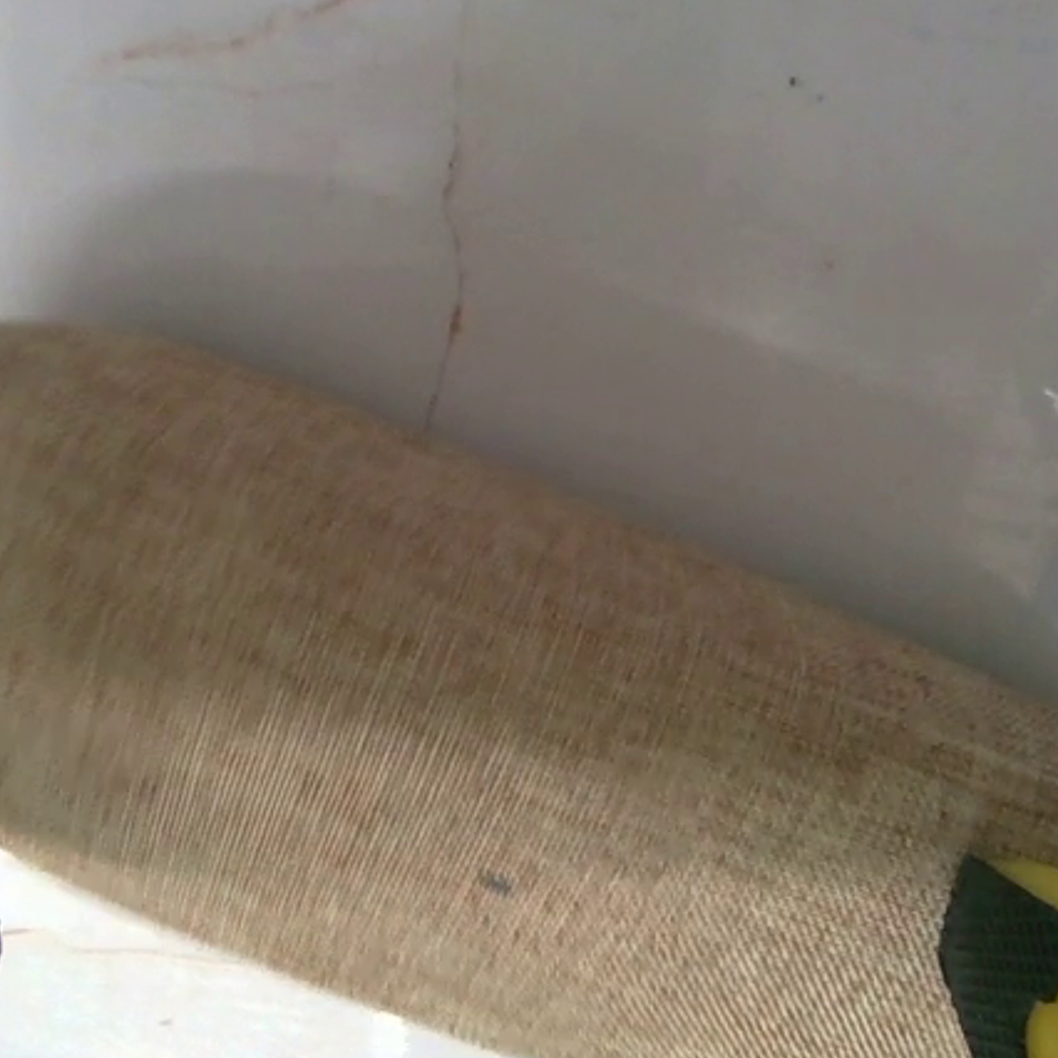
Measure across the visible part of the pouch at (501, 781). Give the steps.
Real size ≈ 6.1 cm
Edges: (407, 1015), (608, 518)
Size in pixels = √((608 - 407)² + (1015 - 518)²) = 536 px
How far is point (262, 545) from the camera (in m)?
0.10
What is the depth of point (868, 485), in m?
0.11
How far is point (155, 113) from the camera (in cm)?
10.2
